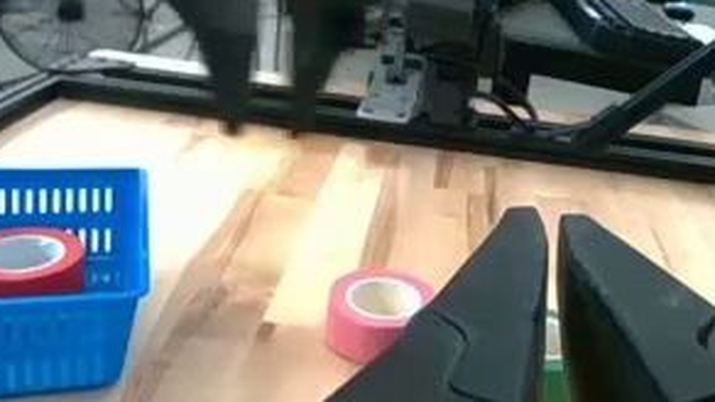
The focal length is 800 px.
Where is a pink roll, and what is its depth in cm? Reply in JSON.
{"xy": [378, 295], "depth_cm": 48.9}
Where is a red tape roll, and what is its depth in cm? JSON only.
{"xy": [18, 261], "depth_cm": 44.0}
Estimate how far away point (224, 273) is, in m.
0.538
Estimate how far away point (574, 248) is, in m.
0.094
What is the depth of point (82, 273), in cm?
46.2
